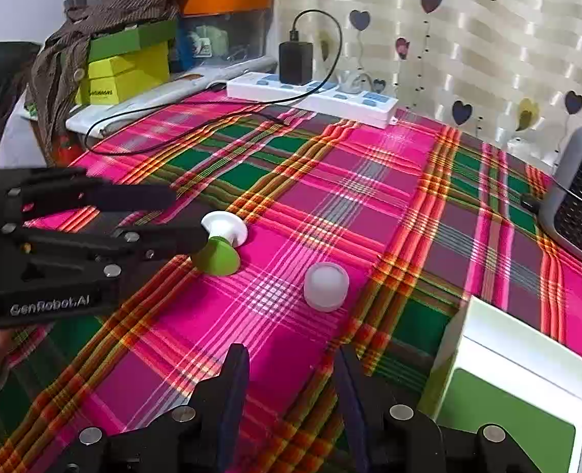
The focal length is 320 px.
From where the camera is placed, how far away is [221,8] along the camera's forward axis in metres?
0.523

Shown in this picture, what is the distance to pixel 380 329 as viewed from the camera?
0.182m

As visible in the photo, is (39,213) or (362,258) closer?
(39,213)

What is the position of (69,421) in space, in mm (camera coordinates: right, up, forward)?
(-133, -104, 127)

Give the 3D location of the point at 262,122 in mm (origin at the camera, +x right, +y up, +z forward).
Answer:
(-36, 146, 384)

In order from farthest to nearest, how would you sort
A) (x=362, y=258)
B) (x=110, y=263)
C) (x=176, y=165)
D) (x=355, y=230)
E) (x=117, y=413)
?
(x=176, y=165) > (x=355, y=230) > (x=362, y=258) > (x=117, y=413) > (x=110, y=263)

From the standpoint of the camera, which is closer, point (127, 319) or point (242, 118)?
point (127, 319)

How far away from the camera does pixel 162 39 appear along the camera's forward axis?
487 millimetres

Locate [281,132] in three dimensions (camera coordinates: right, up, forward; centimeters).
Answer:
(-1.1, 12.6, 36.5)

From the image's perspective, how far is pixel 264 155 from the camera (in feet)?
1.058

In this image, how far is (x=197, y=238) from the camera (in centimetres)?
17.0

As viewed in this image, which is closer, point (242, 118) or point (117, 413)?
point (117, 413)

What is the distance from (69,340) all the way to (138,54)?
536 mm

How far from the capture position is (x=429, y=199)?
0.280 meters

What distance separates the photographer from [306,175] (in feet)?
0.972

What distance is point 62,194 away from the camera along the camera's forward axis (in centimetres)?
14.8

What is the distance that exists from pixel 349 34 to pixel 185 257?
56.3 centimetres

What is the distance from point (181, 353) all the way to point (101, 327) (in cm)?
6.4

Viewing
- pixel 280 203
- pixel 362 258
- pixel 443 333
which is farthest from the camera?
pixel 280 203

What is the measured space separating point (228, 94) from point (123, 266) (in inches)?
16.44

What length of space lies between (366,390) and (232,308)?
0.123 m

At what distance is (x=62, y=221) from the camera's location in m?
0.253

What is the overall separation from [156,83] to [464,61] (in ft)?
1.914
